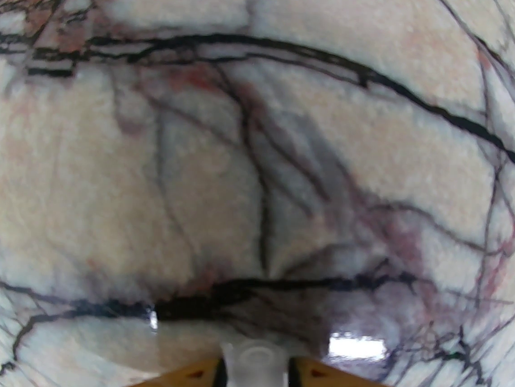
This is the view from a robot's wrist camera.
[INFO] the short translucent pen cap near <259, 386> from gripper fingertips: 12 mm
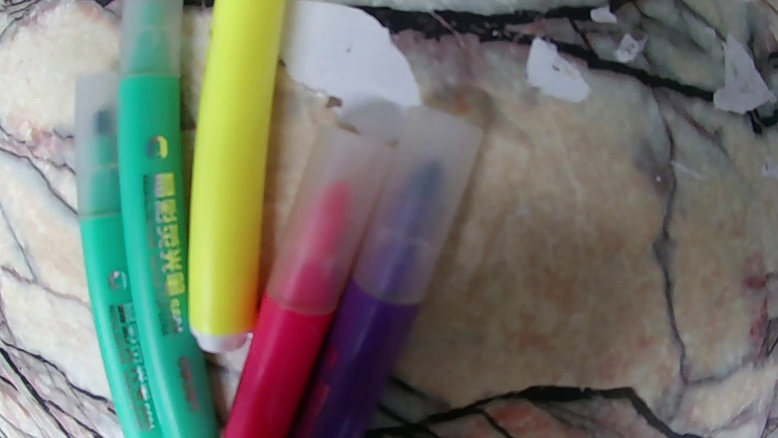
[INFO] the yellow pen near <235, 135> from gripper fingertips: 70 mm
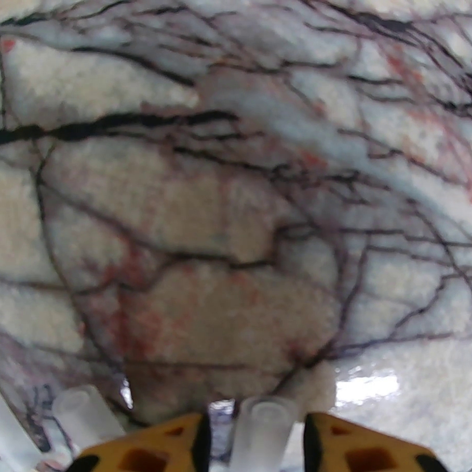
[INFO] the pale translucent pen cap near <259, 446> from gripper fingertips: 11 mm
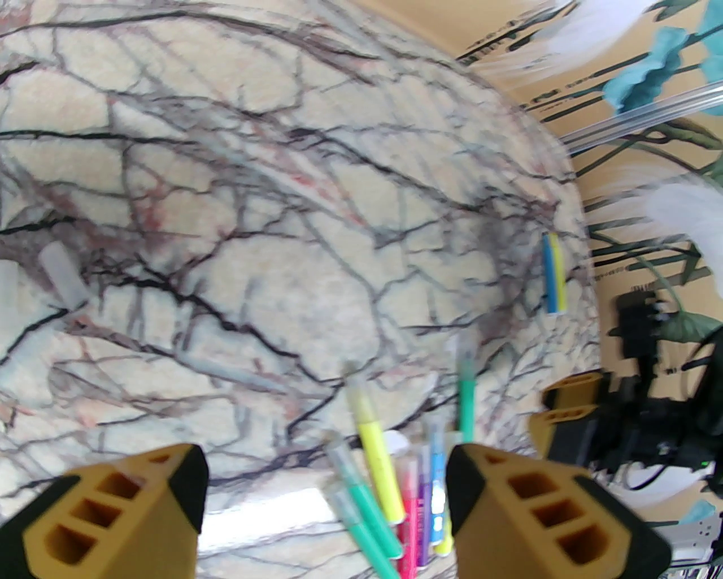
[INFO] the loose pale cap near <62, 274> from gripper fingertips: 163 mm
